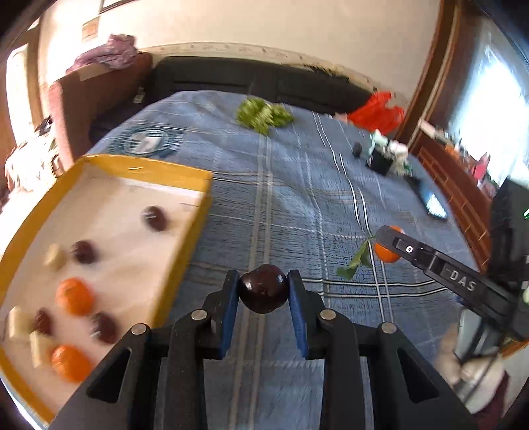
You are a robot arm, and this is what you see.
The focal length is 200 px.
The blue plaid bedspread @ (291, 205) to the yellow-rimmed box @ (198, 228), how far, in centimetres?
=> 12.7
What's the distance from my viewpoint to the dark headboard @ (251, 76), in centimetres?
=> 115.0
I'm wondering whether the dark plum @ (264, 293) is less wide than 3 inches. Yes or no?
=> yes
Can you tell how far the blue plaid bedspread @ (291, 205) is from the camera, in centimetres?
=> 27.0
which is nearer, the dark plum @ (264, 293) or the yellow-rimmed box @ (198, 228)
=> dark plum
